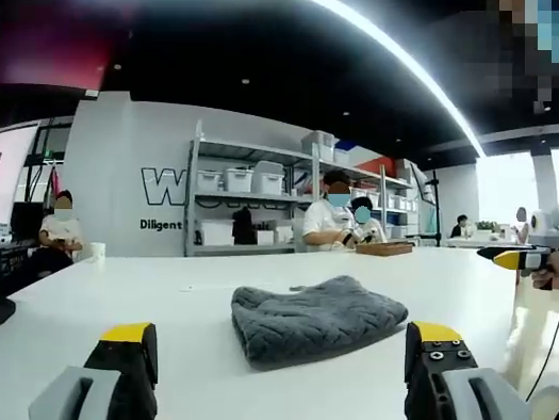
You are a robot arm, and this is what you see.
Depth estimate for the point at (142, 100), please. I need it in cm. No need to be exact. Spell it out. Two hundred forty-four centimetres.
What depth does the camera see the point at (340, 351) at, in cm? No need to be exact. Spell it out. Twenty-four centimetres.
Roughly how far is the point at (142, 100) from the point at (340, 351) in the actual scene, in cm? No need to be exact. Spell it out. Three hundred forty-three centimetres.
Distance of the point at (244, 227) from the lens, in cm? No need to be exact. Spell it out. Two hundred seventy-four centimetres.
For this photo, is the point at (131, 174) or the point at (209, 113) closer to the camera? The point at (131, 174).
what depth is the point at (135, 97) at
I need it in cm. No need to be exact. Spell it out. Two hundred thirty-six centimetres.
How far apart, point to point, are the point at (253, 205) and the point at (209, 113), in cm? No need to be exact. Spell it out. One hundred forty-nine centimetres.
